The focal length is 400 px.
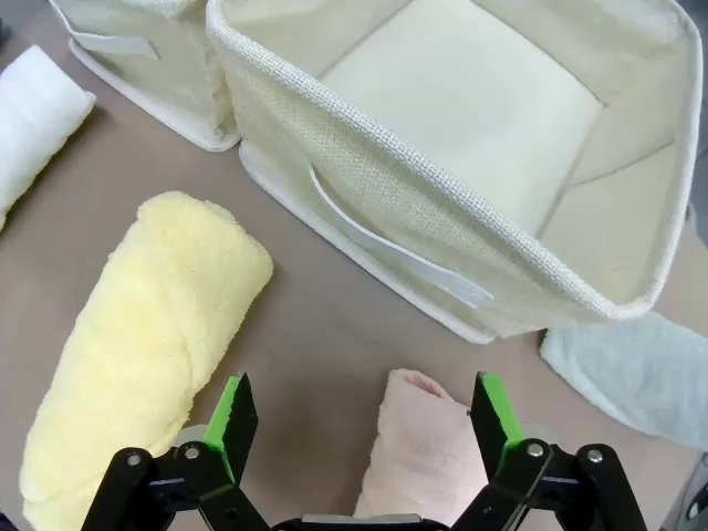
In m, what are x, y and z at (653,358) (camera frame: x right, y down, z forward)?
(0.191, 0.053, 0.202)

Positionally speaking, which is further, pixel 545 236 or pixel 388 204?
pixel 545 236

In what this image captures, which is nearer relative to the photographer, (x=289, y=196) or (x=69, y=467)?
(x=69, y=467)

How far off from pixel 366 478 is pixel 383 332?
93mm

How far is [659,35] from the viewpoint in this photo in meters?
0.207

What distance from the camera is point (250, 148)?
0.239 metres

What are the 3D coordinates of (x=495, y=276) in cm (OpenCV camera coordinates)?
(5.6, 0.0, 15.3)

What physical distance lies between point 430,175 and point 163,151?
0.711ft

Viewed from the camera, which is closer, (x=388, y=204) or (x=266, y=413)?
(x=388, y=204)

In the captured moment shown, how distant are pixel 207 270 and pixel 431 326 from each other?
14.9 cm

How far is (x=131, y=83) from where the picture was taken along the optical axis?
0.241 m

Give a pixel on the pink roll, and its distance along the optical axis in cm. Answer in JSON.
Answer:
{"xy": [426, 448], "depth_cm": 18.6}

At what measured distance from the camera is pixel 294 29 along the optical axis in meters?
0.195

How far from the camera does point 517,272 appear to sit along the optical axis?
0.454 ft

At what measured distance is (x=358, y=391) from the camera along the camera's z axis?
249 millimetres

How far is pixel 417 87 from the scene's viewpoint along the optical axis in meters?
0.288

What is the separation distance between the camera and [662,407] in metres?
0.201

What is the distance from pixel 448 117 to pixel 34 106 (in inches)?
11.89
